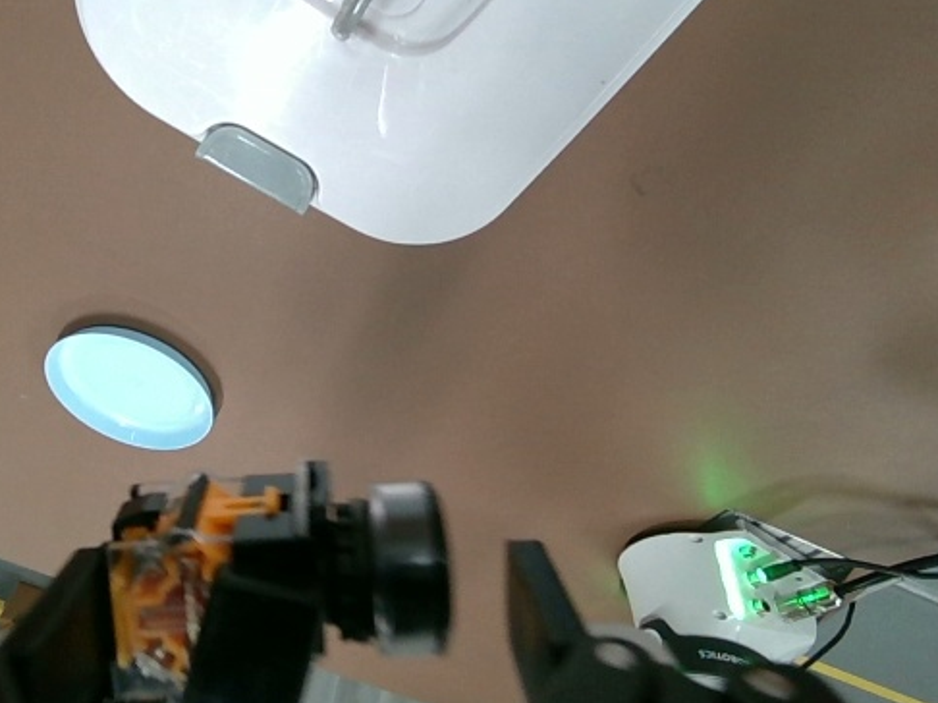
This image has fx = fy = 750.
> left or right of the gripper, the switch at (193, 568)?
left
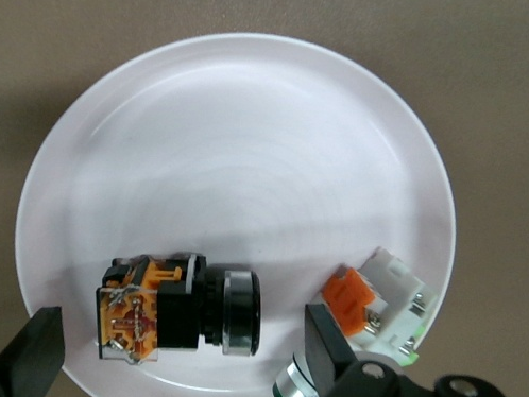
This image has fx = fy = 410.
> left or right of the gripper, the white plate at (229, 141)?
right
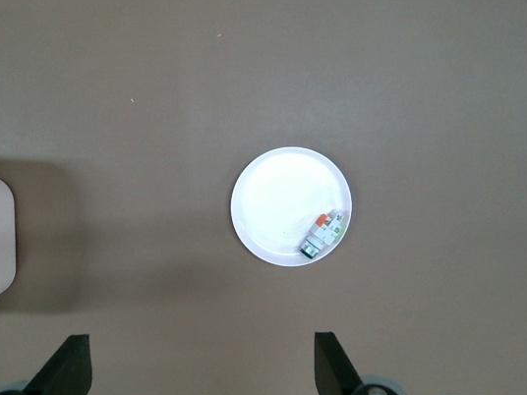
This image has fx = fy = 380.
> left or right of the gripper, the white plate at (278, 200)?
right
